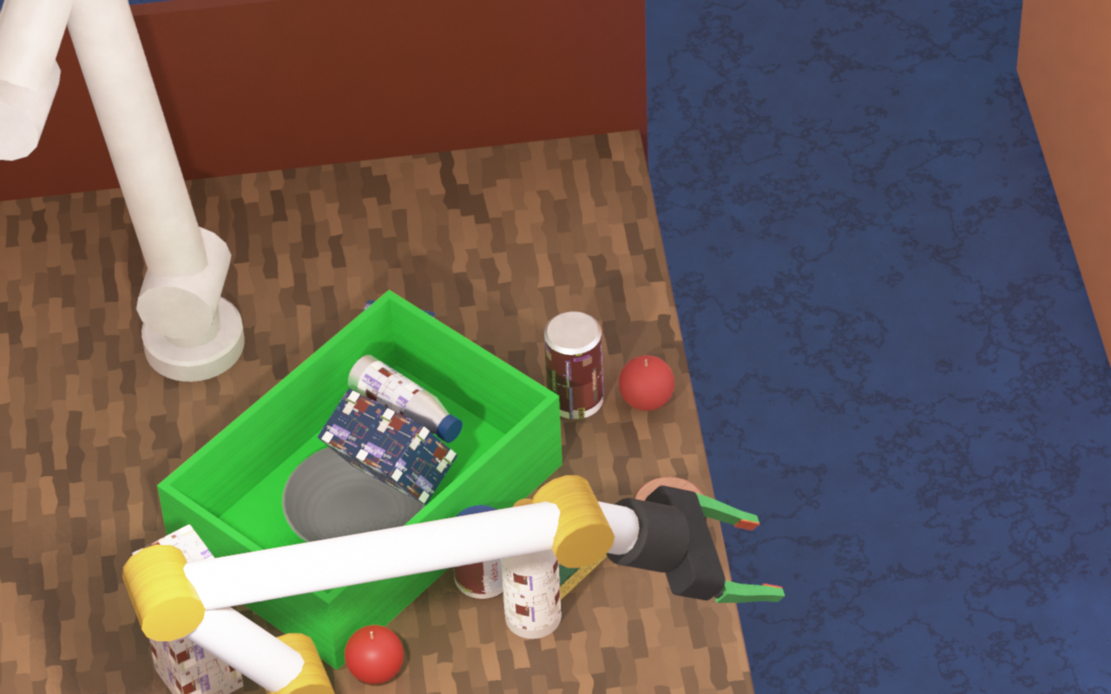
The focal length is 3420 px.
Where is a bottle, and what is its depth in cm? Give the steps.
Position in the image: (531, 592)
Endpoints: (503, 597), (559, 593)
Size in pixels = sqrt((559 - 503)^2 + (597 - 593)^2) = 56 px
Physical size: about 6.1 cm
Distance from the camera = focal length * physical size / size in pixels = 3420 * 6.1 / 56 = 372.5 cm
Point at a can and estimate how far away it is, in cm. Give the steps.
Position in the image: (575, 363)
Endpoints: (572, 311), (575, 418)
Size in pixels = sqrt((575 - 572)^2 + (418 - 311)^2) = 107 px
Physical size: about 13.1 cm
Distance from the camera = focal length * physical size / size in pixels = 3420 * 13.1 / 107 = 418.7 cm
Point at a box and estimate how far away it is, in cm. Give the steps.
Position in the image: (387, 446)
Endpoints: (330, 416), (444, 476)
Size in pixels = sqrt((444 - 330)^2 + (476 - 416)^2) = 129 px
Physical size: about 14.6 cm
Distance from the camera = focal length * physical size / size in pixels = 3420 * 14.6 / 129 = 387.1 cm
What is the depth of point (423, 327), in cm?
395.4
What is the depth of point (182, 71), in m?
4.139
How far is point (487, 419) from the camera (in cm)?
398.2
